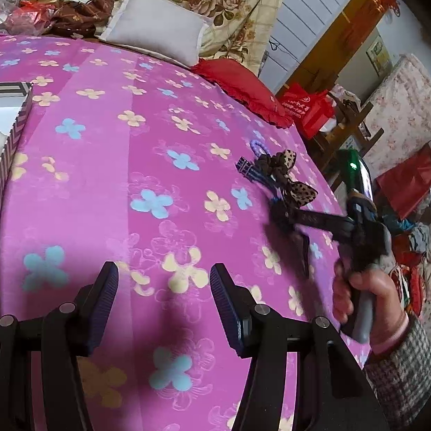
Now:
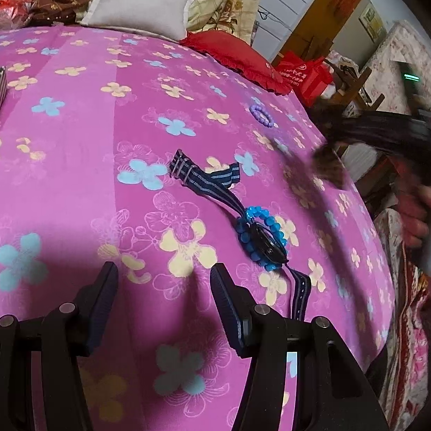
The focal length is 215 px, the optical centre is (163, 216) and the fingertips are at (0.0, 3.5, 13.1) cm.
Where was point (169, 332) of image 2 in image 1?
[165, 336]
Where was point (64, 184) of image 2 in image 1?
[85, 206]
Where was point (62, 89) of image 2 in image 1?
[83, 112]
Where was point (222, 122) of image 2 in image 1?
[223, 157]
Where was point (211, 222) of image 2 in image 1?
[205, 249]
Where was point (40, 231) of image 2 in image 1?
[63, 245]
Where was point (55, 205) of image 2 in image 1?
[76, 224]
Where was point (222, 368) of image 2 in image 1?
[207, 371]
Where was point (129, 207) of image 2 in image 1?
[139, 231]
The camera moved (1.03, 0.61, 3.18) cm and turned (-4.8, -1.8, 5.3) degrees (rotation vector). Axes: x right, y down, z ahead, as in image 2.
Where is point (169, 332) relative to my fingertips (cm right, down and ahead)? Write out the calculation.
Same point in image 1: (165, 336)
Lens distortion: too large to triangulate
Depth by eye ≈ 12.1 cm
Right of the camera ≈ 0.4 cm
Down from the camera ≈ 7.2 cm
Offset = (right, down, depth) − fingertips = (0.4, 7.2, 12.1) − (0.0, 3.5, 13.1) = (0.4, 3.7, -1.0) cm
Between the fingers? no
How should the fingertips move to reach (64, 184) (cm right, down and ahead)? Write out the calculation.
Same point in image 1: (85, 206)
Lens distortion: too large to triangulate
Depth by eye ≈ 14.8 cm
Right of the camera ≈ -7.4 cm
Down from the camera ≈ -2.4 cm
Offset = (right, down, depth) − fingertips = (-7.4, -2.4, 14.8) − (0.0, 3.5, 13.1) = (-7.4, -5.9, 1.7) cm
Between the fingers? no
